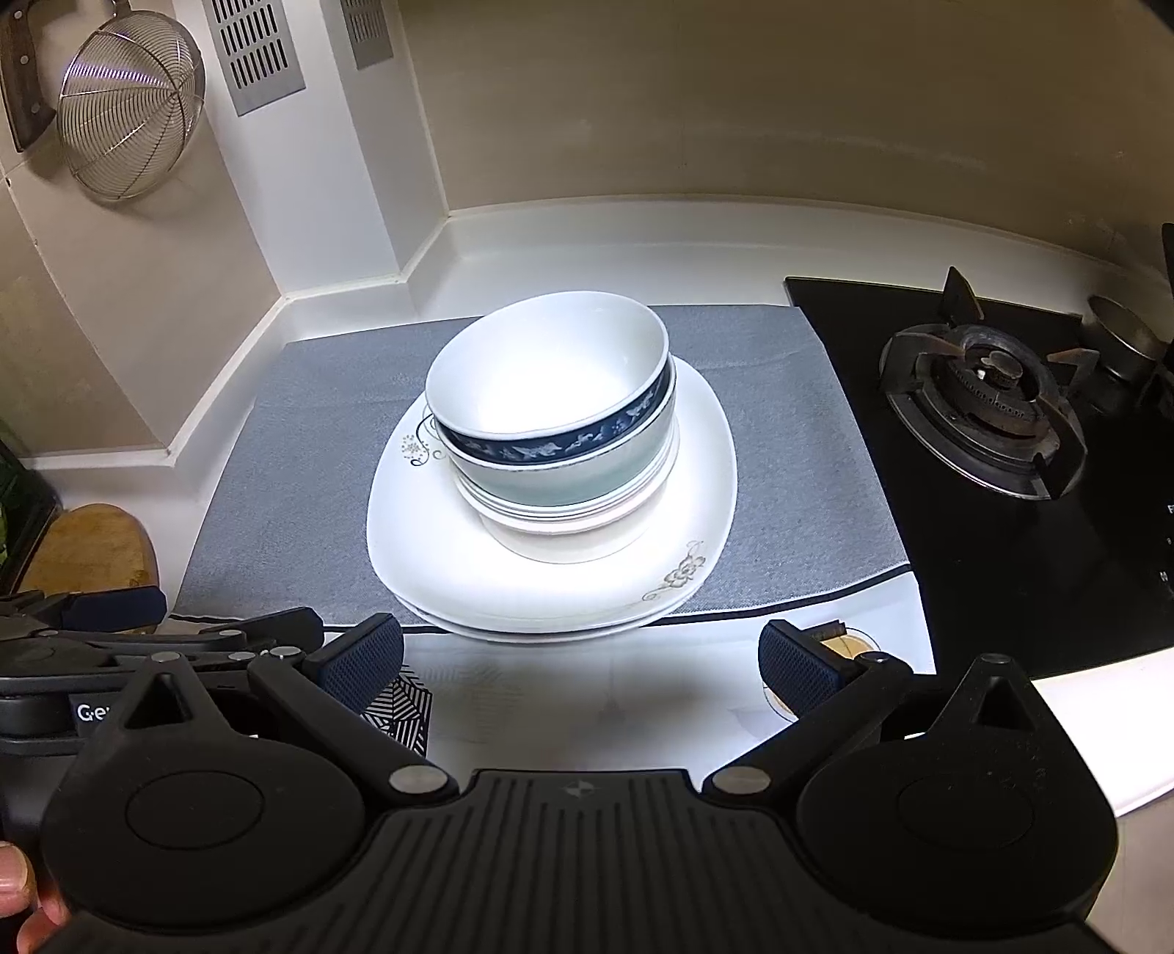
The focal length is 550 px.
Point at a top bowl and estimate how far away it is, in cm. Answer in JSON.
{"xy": [544, 365], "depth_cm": 28.6}
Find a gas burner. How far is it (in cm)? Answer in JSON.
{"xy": [972, 392], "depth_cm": 33.0}
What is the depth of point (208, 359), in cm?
40.4
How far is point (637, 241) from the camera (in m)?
0.567
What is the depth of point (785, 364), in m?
0.407
